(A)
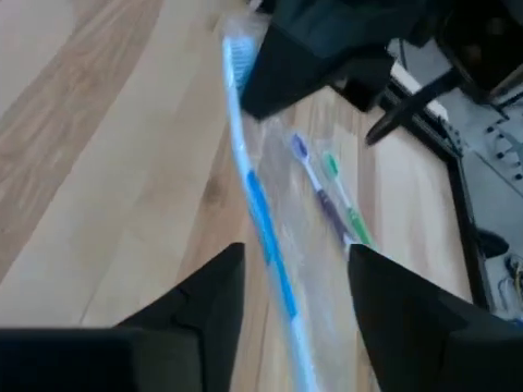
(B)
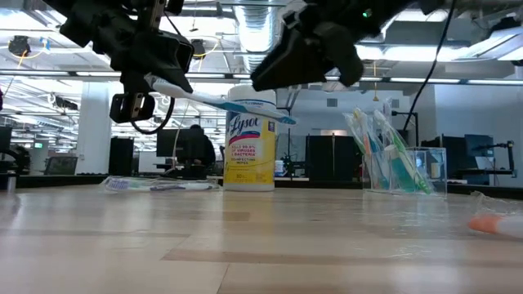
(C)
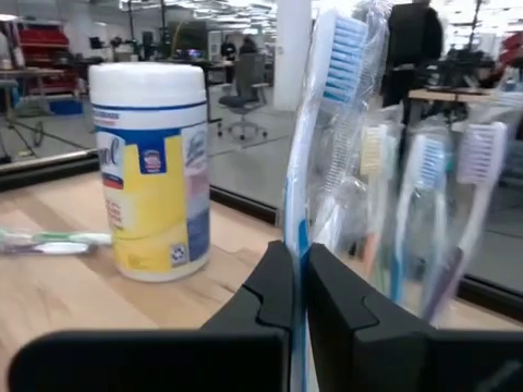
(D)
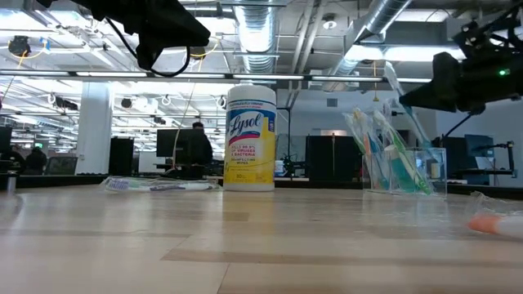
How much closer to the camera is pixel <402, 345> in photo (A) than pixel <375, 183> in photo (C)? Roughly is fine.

0.14 meters.

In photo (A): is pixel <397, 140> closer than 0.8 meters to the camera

Yep.

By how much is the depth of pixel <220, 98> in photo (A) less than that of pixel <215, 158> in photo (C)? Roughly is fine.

3.69 meters.

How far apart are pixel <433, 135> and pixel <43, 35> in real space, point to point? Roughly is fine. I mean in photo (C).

~6.64 meters.

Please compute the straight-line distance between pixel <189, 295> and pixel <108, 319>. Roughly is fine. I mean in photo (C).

~0.08 meters.

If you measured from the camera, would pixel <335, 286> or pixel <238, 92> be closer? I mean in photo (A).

Pixel <238, 92>.

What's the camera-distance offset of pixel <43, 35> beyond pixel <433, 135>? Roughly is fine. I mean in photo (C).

~5.17 meters.

